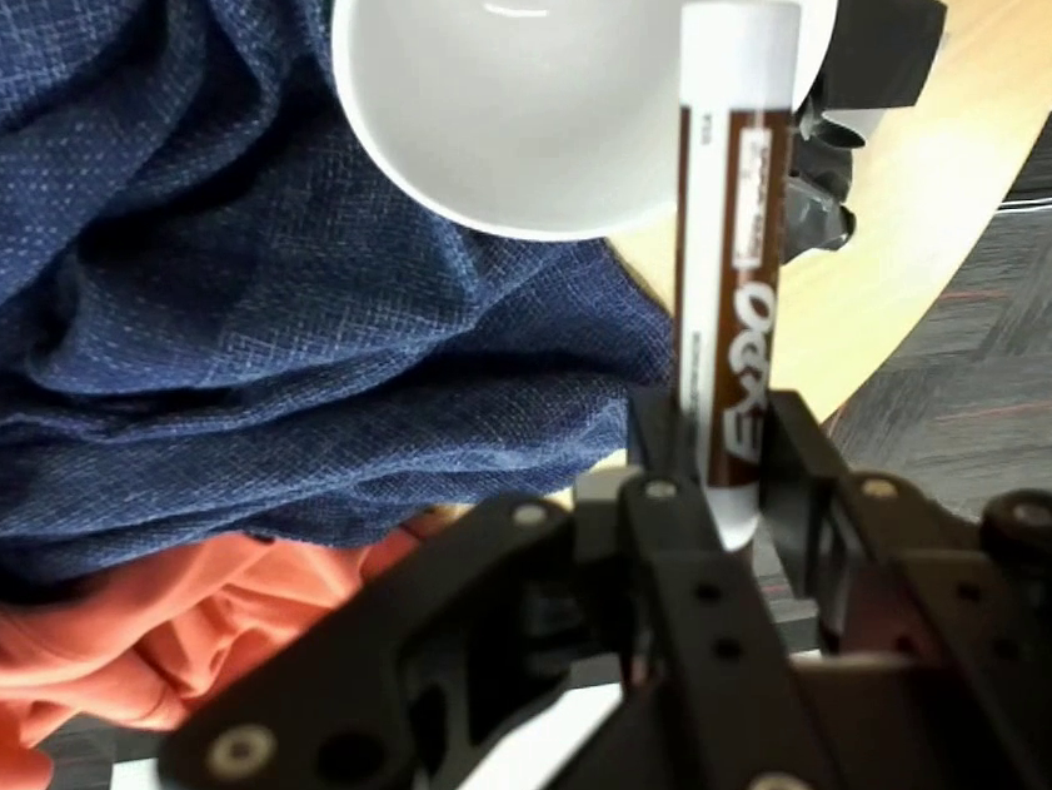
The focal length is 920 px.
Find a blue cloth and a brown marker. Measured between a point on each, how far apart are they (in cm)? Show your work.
Blue cloth: pixel (124, 337), depth ≈ 27.8 cm
Brown marker: pixel (742, 36), depth ≈ 13.4 cm
Difference across the image ≈ 16.2 cm
Depth difference = 27.8 − 13.4 = 14.4 cm
Total distance = √(difference across the image² + depth difference²) = √(16.2² + 14.4²) = 21.7 cm
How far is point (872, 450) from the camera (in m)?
2.306
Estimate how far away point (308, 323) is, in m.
0.295
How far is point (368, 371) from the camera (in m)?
0.354
